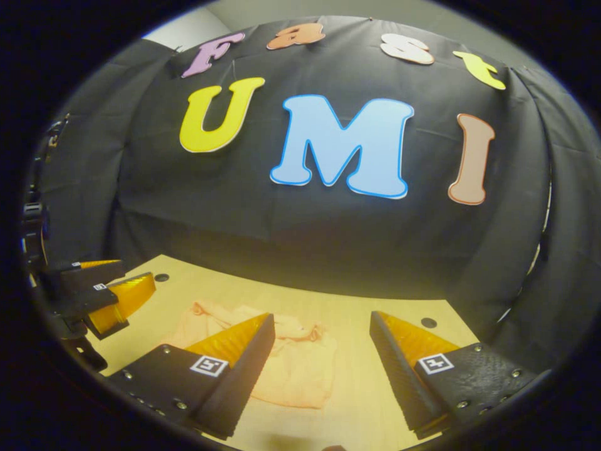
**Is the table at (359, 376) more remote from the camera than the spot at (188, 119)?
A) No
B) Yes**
A

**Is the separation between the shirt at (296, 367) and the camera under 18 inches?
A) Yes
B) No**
A

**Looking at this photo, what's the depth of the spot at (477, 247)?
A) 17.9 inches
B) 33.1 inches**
A

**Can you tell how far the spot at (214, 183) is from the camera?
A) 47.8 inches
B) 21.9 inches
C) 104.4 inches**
B

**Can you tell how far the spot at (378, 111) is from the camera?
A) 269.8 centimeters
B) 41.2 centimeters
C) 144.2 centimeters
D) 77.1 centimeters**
B

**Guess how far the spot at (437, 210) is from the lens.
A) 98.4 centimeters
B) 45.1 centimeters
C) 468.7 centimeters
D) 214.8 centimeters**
B

